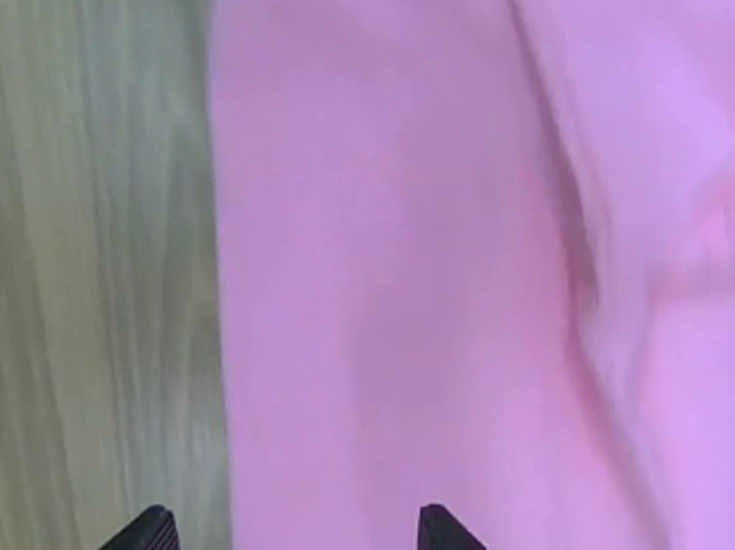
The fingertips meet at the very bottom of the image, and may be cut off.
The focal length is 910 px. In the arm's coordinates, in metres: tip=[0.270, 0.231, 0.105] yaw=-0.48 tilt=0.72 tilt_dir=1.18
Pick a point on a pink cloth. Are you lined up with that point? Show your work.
Pink cloth: pixel (633, 174)
Going straight down, the gripper lands at: (335, 431)
Error right in the image ≈ 0.073 m
Error up in the image ≈ 0.064 m
Image right, in the arm's axes = (cos(yaw), sin(yaw)) = (cos(-0.48), sin(-0.48)) = (0.887, -0.462)
Image up, in the arm's axes = (-sin(yaw), cos(yaw)) = (0.462, 0.887)
Move = error right * image right + error up * image up = 0.073 * (0.887, -0.462) + 0.064 * (0.462, 0.887) = (0.094, 0.023) m
Goal = tip + move = (0.270, 0.231) + (0.094, 0.023) = (0.364, 0.254) m
Distance to move = sqrt(0.094^2 + 0.023^2) = 0.097 m
Lined up (within 0.02 m)? 0.097 >= 0.02, so no
